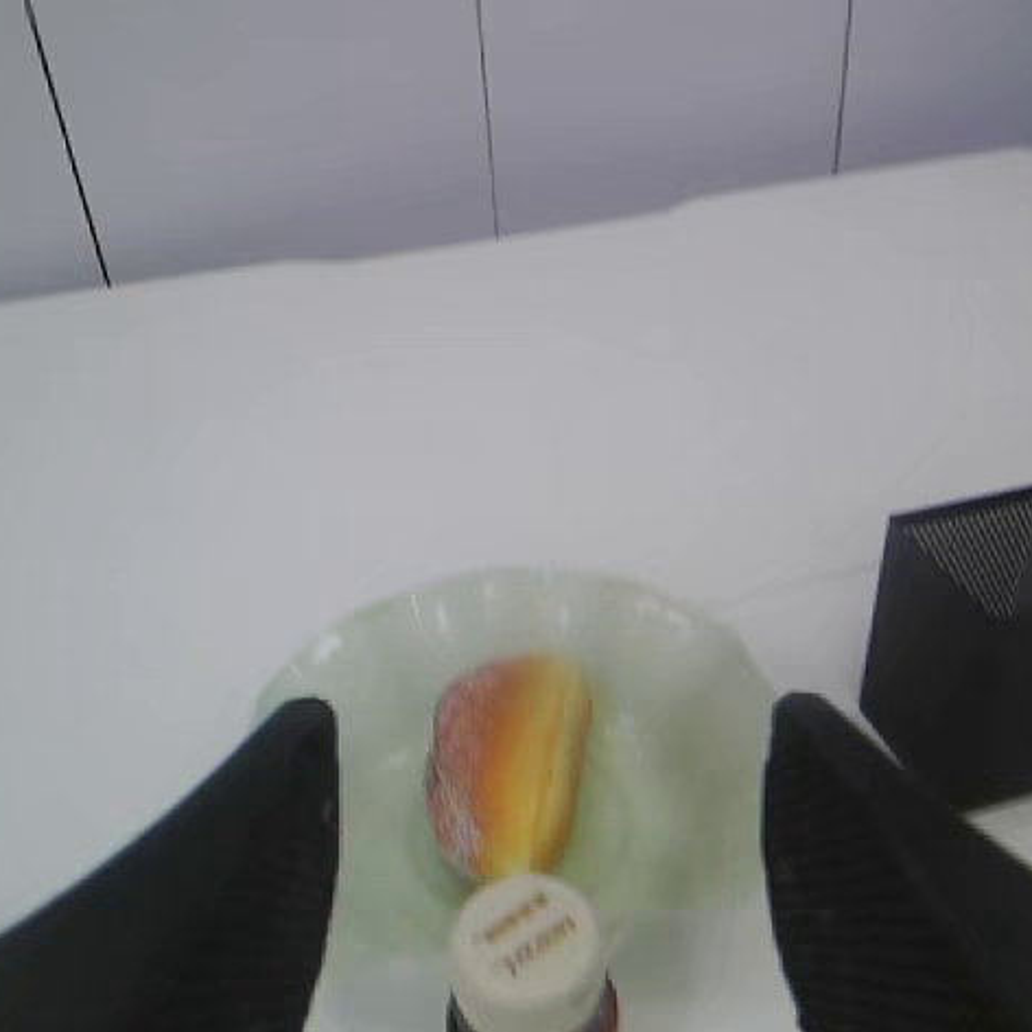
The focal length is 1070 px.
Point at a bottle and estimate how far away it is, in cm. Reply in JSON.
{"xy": [532, 984], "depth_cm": 21.4}
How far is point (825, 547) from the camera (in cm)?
59.6
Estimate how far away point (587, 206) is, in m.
1.165
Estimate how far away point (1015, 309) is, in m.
0.828
